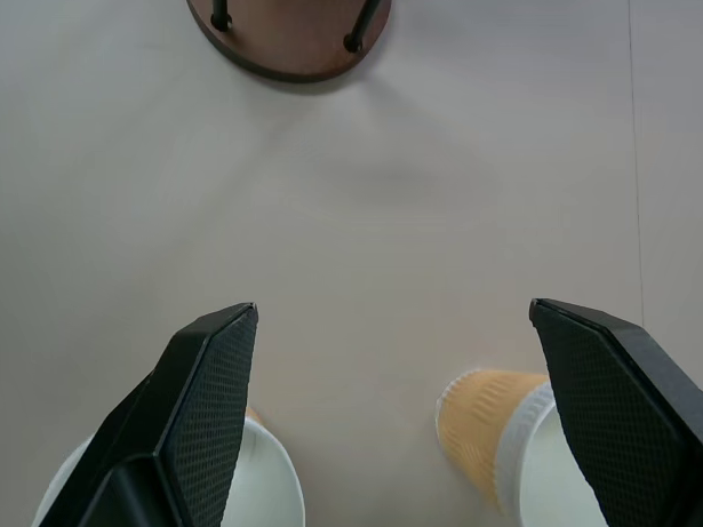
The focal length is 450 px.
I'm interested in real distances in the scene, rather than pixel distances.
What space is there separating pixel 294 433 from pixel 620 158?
261 mm

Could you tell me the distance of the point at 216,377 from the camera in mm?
76

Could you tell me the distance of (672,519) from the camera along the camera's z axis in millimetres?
61

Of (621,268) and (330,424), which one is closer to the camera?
(330,424)

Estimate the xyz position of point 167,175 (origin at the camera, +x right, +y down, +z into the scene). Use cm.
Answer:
(-8.5, -4.1, 20.7)

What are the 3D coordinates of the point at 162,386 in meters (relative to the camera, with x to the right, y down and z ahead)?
(-0.028, 0.018, 0.067)

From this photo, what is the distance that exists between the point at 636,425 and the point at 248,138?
0.20 meters

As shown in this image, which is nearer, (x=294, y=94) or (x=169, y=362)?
(x=169, y=362)

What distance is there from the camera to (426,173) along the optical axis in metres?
0.24

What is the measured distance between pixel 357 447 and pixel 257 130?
0.546ft

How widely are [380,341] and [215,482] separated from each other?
164 millimetres

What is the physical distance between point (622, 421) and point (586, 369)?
1.2 centimetres

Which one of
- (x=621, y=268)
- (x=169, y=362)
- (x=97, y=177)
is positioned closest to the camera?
(x=169, y=362)

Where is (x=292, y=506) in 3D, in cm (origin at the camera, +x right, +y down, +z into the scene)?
(-1.8, 7.5, 13.8)

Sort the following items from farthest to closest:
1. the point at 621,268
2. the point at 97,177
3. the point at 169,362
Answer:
1. the point at 621,268
2. the point at 97,177
3. the point at 169,362

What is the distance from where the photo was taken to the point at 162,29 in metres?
0.21

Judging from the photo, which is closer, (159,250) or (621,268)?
(159,250)

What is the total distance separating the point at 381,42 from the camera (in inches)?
9.54

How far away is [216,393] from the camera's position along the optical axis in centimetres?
7.6

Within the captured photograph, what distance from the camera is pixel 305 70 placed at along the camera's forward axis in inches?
8.69

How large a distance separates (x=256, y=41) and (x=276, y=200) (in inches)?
3.04

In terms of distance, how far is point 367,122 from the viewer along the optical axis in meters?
0.24

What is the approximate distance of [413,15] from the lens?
0.25 metres
